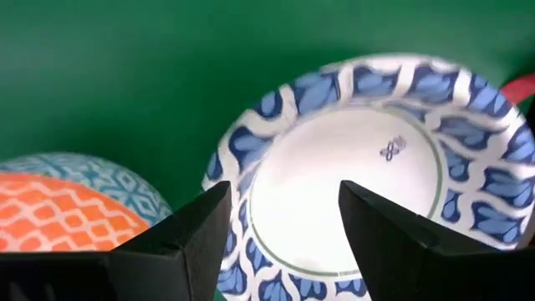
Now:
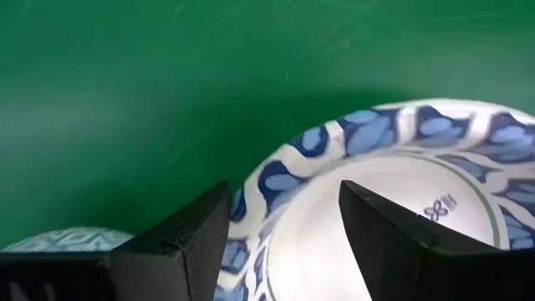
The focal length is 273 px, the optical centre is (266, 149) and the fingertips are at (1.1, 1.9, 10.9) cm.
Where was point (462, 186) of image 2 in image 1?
[408, 128]
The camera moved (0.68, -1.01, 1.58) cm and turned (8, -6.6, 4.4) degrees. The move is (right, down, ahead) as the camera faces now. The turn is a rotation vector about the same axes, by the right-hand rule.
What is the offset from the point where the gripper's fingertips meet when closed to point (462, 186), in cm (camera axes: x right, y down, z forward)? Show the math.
Match in image 1: (408, 128)
Lens distortion: small, but the shift is too small to rely on once the turn is undone
Estimated depth: about 13.1 cm
Right of the camera = (x - centre x) * depth / focal length = (462 - 266) * 13.1 / 273 = 9.4 cm
Down from the camera = (y - centre y) * depth / focal length = (186 - 149) * 13.1 / 273 = 1.8 cm
From the fingertips = (right, down, depth) - fingertips = (9.4, 1.8, 13.1) - (1.1, 1.9, 10.9) = (8.3, -0.1, 2.2) cm
If I closed now, would that point be between the fingertips? no
